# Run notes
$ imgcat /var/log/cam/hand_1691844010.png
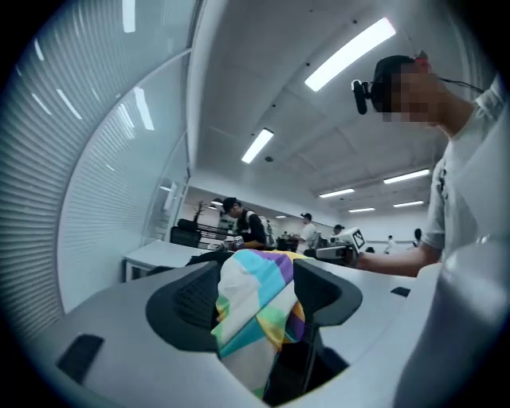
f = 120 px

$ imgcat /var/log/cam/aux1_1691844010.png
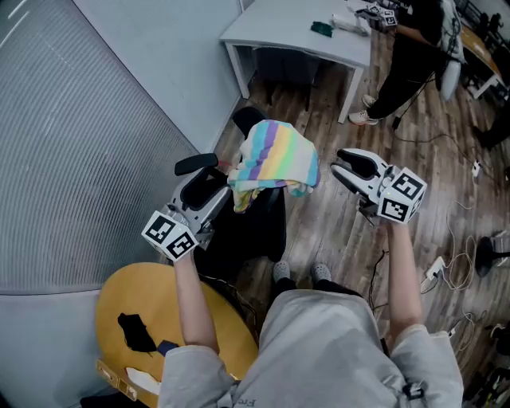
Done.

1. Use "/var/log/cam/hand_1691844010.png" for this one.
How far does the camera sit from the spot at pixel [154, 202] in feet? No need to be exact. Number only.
4
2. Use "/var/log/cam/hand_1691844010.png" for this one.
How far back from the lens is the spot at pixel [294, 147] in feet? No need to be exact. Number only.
11
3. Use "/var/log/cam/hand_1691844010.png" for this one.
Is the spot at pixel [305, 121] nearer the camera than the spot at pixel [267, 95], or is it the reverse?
spot at pixel [267, 95]
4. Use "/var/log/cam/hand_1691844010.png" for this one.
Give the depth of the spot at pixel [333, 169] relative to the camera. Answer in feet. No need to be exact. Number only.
12
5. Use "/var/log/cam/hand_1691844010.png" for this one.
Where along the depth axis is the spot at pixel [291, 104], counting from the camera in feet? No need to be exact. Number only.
7
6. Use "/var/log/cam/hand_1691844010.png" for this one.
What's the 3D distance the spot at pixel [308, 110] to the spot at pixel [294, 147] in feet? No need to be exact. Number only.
4
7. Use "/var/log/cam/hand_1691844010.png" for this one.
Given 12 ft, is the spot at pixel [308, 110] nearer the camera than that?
Yes
